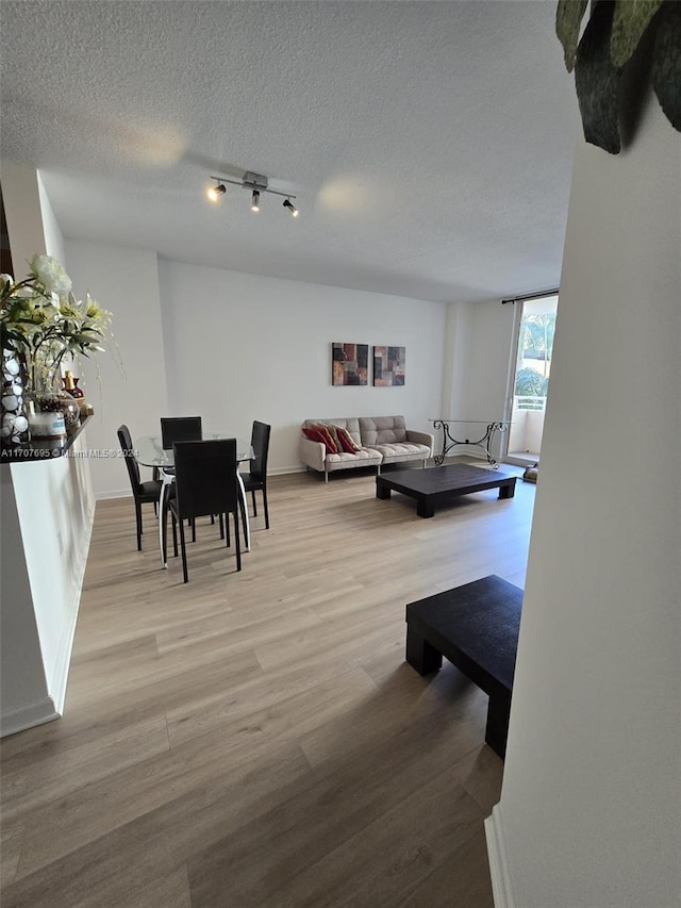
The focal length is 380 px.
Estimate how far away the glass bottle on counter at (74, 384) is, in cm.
245.3
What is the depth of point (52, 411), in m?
1.700
